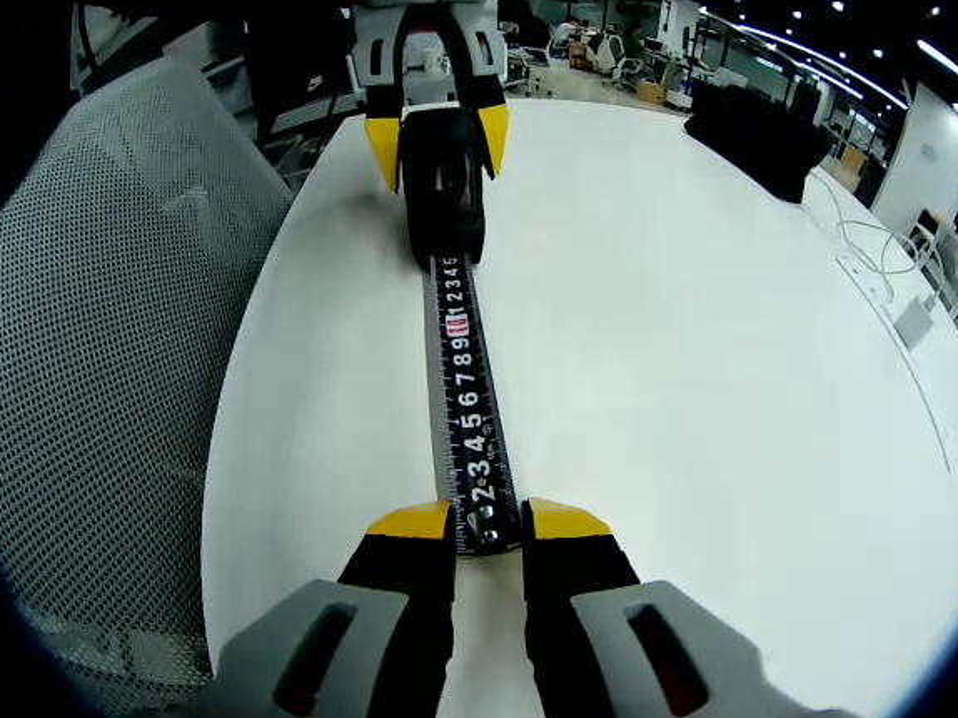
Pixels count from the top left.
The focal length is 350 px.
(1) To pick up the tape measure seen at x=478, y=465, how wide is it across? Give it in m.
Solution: 0.021 metres
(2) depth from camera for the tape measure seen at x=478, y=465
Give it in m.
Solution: 0.122 metres
